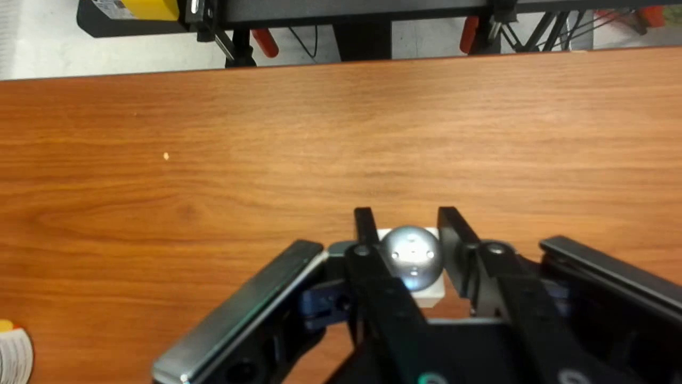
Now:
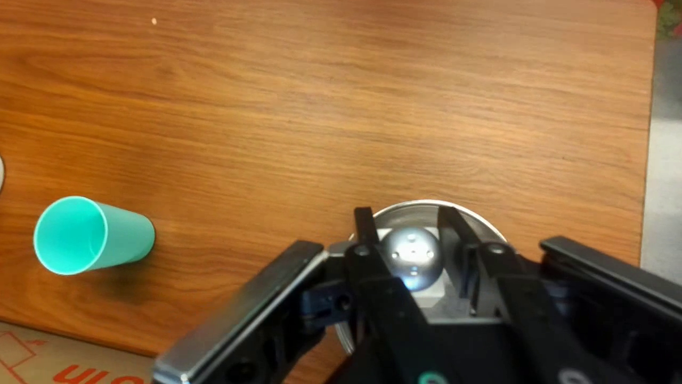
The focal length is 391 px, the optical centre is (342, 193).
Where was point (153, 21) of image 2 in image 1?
[165, 156]
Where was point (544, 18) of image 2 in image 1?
[597, 86]
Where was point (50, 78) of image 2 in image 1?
[65, 236]
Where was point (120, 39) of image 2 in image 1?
[133, 181]
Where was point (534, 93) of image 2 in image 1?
[603, 174]
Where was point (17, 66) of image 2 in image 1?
[29, 228]
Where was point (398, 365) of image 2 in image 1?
on the gripper
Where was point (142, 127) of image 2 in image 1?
[172, 277]
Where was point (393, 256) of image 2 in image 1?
moved
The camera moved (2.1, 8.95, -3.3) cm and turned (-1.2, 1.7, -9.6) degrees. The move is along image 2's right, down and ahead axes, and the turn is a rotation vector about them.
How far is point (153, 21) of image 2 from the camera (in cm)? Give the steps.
Same point in image 1: (165, 156)
Lens distortion: small
With the camera's turn undone = (165, 156) rotated by (1.2, -1.7, 9.6) degrees = (160, 117)
Parallax in y = 117 - 21 = 96 px
Pixels from centre = 117 - 193 = -76 px
Depth = (focal length · move down - pixels from centre · move ahead) / parallax = (391 · 8.95 - (-76) · (-3.3)) / 96 = (3499.45 - 250.8) / 96 = 3248.65 / 96 = 33.8 cm
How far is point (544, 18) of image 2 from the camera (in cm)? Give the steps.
Same point in image 1: (597, 86)
Lens distortion: small
With the camera's turn undone = (597, 86) rotated by (1.2, -1.7, 9.6) degrees = (597, 122)
Parallax in y = 122 - 18 = 104 px
Pixels from centre = 122 - 193 = -71 px
Depth = (focal length · move down - pixels from centre · move ahead) / parallax = (391 · 8.95 - (-71) · (-3.3)) / 104 = (3499.45 - 234.3) / 104 = 3265.15 / 104 = 31.4 cm
